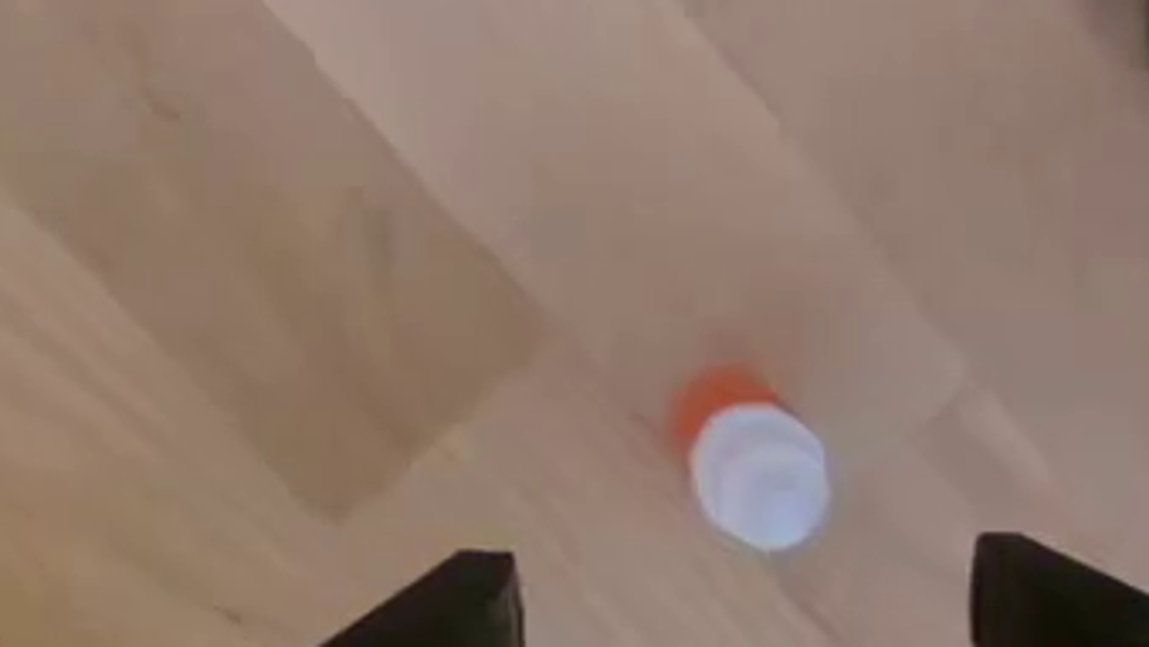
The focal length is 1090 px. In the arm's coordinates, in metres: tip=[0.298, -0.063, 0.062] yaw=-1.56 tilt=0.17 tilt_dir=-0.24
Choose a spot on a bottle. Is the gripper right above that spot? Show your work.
Bottle: pixel (757, 462)
Going straight down, the gripper lands at: (725, 500)
Gap right in the picture ≈ 0.003 m
Gap up in the picture ≈ 0.004 m
Picture right, in the arm's axes = (cos(yaw), sin(yaw)) = (cos(-1.56), sin(-1.56)) = (0.011, -1.000)
Picture up, in the arm's axes = (-sin(yaw), cos(yaw)) = (1.000, 0.011)
Move = gap right × picture right + gap up × picture up = 0.003 × (0.011, -1.000) + 0.004 × (1.000, 0.011) = (0.004, -0.003) m
Goal = tip + move = (0.298, -0.063) + (0.004, -0.003) = (0.302, -0.066) m
Distance to move = √(0.004² + (-0.003)²) = 0.005 m
Lined up (within 0.02 m)? 0.005 < 0.02, so yes
